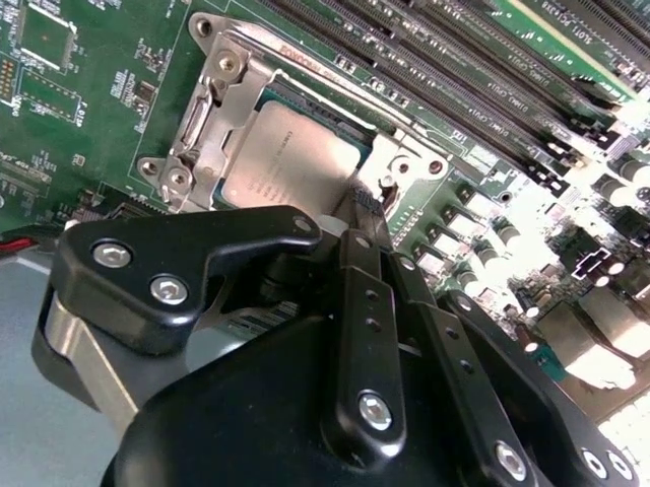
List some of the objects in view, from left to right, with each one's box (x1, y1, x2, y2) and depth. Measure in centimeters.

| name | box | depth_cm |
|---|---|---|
| green motherboard | [0, 0, 638, 234] | 14.1 |
| metal CPU socket bracket | [138, 13, 449, 216] | 14.3 |
| green RAM module | [494, 0, 638, 101] | 10.4 |

